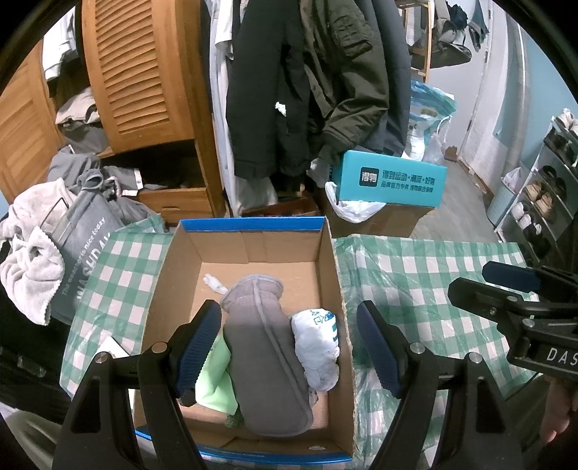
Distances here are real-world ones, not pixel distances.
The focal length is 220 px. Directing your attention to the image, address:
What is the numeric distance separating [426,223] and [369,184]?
65.7 centimetres

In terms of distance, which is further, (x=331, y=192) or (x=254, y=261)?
(x=331, y=192)

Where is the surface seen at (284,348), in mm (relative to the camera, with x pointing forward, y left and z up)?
(231, 4, -119)

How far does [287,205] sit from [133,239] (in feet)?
1.820

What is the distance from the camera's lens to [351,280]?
1.163 ft

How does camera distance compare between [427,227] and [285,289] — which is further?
[427,227]

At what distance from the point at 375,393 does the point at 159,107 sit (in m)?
0.852

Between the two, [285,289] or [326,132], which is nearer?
[285,289]

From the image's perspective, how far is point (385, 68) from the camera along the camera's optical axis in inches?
14.04

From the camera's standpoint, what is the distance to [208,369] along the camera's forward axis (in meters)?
0.220

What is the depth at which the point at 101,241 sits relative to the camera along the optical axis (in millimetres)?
417

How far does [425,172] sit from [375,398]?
0.571 meters

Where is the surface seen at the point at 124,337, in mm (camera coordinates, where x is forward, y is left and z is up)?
(294, 296, -169)

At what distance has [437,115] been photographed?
436mm

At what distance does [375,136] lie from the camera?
511 mm

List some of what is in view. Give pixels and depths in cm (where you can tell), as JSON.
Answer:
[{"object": "teal box", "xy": [390, 181], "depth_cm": 53.3}, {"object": "shoe rack", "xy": [546, 195]}, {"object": "grey rolled cloth", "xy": [264, 347], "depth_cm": 23.4}, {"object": "open cardboard box", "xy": [332, 260], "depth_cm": 27.2}, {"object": "white printed garment", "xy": [318, 347], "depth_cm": 21.0}, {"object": "green-checked tablecloth", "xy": [415, 268], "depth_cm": 38.0}]

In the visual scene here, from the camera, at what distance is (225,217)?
0.948 m

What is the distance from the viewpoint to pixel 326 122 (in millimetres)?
552
